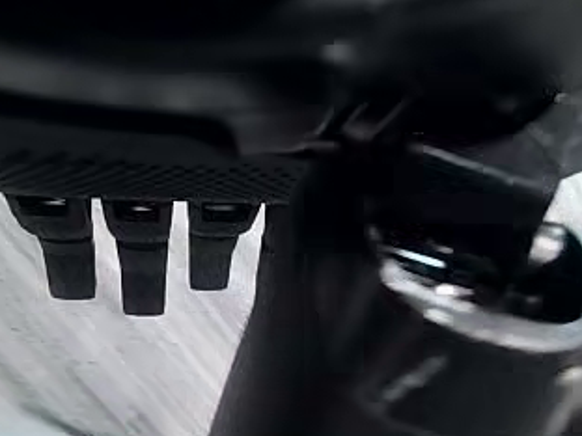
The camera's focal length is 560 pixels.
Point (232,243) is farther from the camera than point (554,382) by 89 mm.
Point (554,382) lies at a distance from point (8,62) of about 62 mm.
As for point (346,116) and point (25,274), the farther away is point (25,274).
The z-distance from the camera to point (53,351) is 521 mm.
